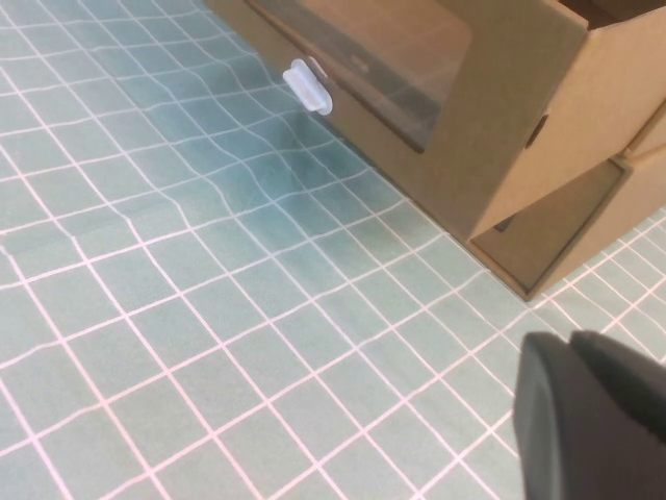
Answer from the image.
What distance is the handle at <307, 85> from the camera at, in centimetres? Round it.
36cm

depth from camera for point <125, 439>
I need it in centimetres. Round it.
34cm

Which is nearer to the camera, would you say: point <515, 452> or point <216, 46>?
point <515, 452>

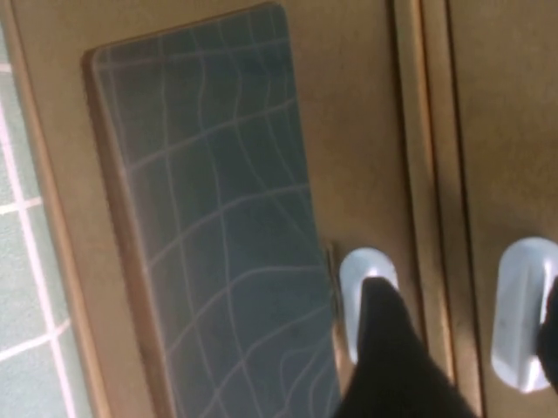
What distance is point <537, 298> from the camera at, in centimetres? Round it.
12cm

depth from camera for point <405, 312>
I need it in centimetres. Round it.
9cm

